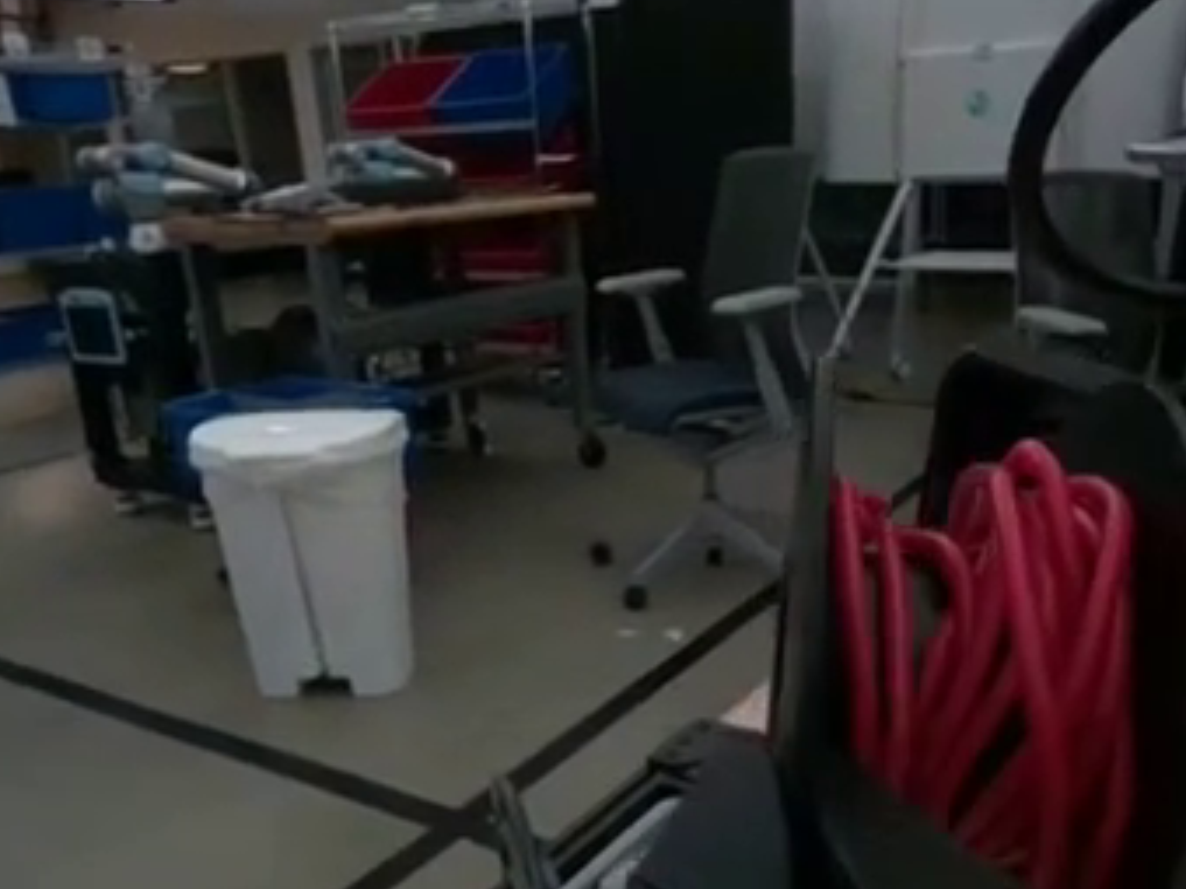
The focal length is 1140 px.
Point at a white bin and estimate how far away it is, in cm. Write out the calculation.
Pixel: (295, 467)
Edge pixels: (225, 557), (403, 551)
Size in the image = √((403 − 225)² + (557 − 551)²) = 178 px
Actual size ≈ 38.3 cm
Depth = focal length × actual size / size in the image = 1140 × 38.3 / 178 = 245.3 cm
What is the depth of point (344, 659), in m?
2.583
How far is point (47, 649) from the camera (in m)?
2.883
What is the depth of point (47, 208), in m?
4.758
